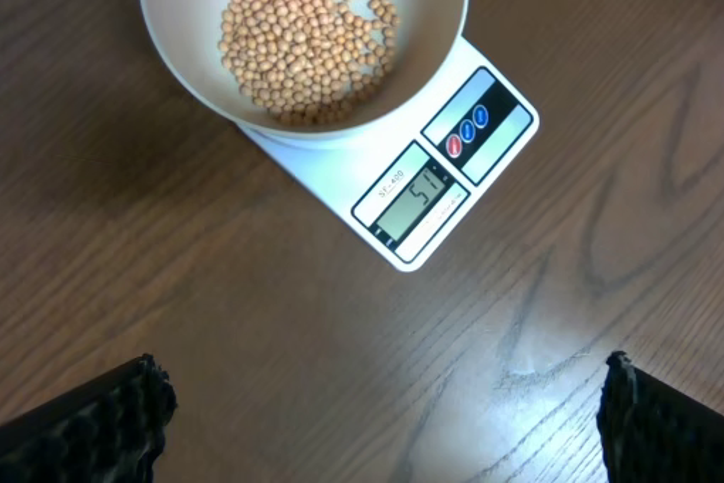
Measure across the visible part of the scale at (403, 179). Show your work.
Actual size ≈ 15.0 cm
Opposite edges: (326, 204), (469, 44)
Size in pixels = √((469 − 326)² + (204 − 44)²) = 215 px
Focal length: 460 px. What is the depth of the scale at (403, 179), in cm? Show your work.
Depth = focal length × actual size / size in pixels = 460 × 15.0 / 215 = 32.1 cm
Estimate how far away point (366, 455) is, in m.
0.318
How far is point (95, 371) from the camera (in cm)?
30.6
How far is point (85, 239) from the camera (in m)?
0.311
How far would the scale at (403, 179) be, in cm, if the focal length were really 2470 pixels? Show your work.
Depth = focal length × actual size / size in pixels = 2470 × 15.0 / 215 = 172.3 cm
